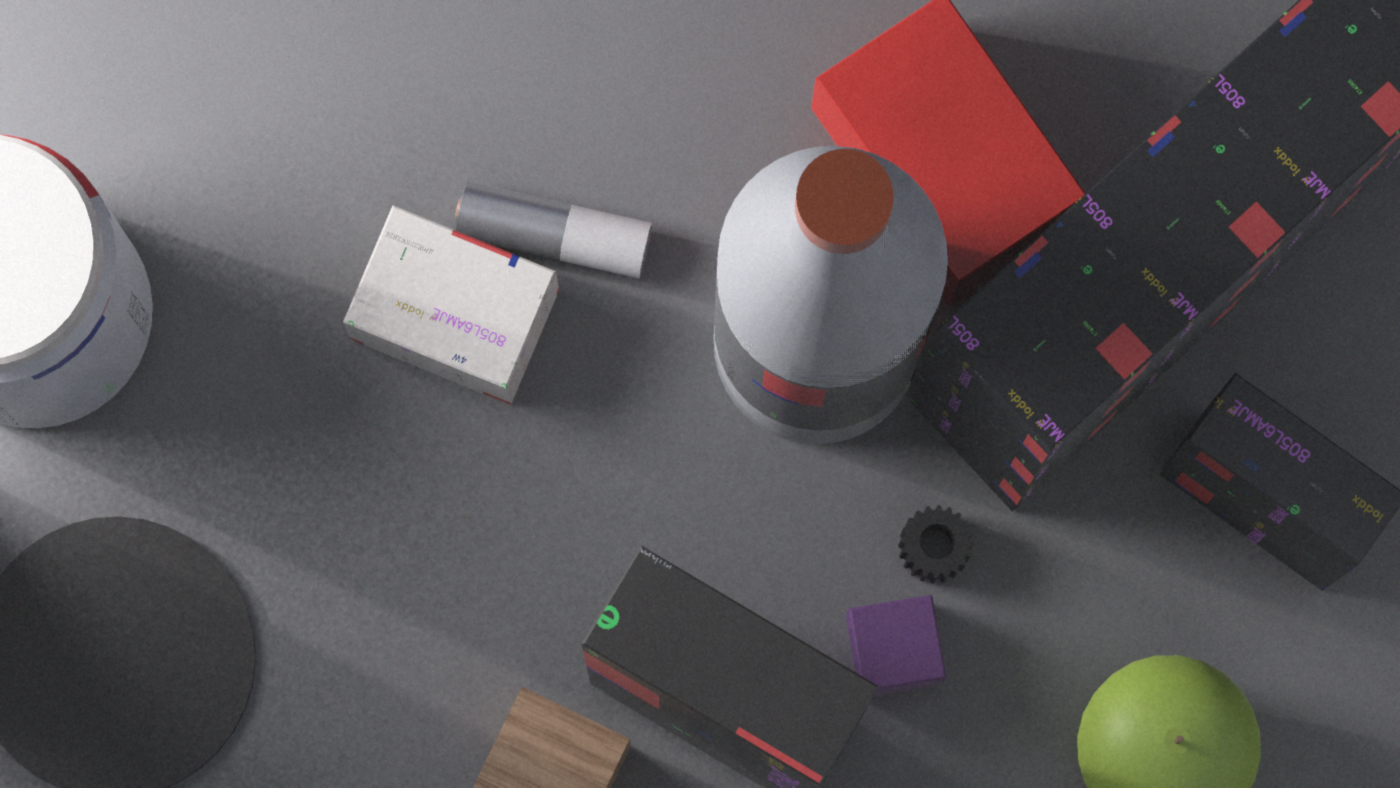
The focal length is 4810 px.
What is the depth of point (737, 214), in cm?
158.4
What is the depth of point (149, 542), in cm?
176.0
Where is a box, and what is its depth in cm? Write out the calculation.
Position in the image: (1282, 484)
Endpoints: (1196, 422), (1370, 547)
Apparent span = sqrt((1370 - 1196)^2 + (547 - 422)^2) = 214 px
Actual span ≈ 7.4 cm
Depth = focal length * actual span / apparent span = 4810 * 7.4 / 214 = 166.3 cm
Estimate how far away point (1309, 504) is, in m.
1.67
